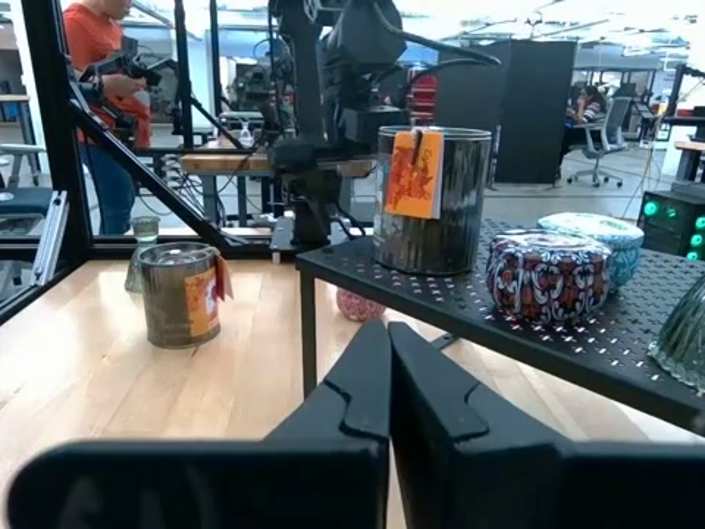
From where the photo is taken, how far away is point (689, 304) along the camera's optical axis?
0.759 feet

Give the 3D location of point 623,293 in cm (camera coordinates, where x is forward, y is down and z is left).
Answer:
(30.6, 1.8, -17.4)

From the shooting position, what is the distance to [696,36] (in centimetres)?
341.3

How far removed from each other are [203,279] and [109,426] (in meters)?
0.169

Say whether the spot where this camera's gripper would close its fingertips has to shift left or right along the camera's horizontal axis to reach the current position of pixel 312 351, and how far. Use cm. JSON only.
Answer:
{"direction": "left", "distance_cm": 4.2}

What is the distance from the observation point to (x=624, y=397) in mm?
218

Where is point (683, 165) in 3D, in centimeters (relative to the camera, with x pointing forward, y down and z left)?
(300.8, -62.6, -209.1)

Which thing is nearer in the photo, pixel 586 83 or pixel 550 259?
pixel 550 259

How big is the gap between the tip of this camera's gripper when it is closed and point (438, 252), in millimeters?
226

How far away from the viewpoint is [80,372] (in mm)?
442

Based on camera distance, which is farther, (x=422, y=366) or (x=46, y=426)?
(x=46, y=426)

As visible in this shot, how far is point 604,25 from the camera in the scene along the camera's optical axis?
362.9 cm

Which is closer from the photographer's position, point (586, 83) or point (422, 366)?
point (422, 366)

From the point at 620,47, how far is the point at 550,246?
425.1 cm

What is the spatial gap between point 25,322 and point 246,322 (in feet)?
0.828

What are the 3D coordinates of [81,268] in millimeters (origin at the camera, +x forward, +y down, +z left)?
(702, 6, 405)

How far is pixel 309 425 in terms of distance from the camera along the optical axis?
0.201 ft

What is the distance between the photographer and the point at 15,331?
0.517 meters

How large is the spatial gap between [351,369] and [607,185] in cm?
416.5

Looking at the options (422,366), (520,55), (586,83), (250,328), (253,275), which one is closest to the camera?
(422,366)

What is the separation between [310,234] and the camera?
0.731 meters

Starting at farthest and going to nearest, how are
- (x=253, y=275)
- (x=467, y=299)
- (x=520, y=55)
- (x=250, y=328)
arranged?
1. (x=520, y=55)
2. (x=253, y=275)
3. (x=250, y=328)
4. (x=467, y=299)

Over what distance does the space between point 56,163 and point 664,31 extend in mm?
4222

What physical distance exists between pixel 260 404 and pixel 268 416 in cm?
1.8

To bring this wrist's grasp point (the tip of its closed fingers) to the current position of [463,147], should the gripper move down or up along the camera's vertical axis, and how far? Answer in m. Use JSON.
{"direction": "up", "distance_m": 0.094}

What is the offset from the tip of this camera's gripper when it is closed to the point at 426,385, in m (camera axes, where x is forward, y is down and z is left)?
(-0.035, 0.000, -0.002)

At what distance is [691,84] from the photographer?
10.733ft
